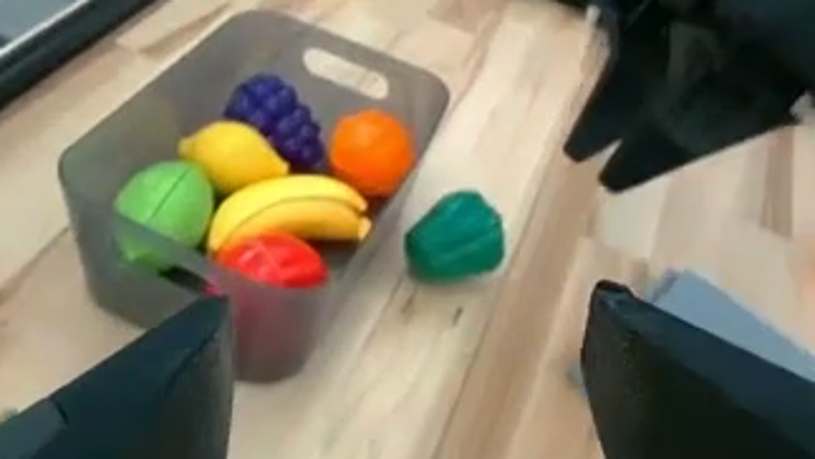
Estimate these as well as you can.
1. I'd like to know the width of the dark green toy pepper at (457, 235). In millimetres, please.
I'd say 54 mm.
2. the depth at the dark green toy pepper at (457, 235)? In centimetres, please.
It's about 44.3 cm away.
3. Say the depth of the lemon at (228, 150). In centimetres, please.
45.9 cm or so.
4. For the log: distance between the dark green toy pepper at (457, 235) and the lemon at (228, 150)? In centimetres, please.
roughly 13.6 cm
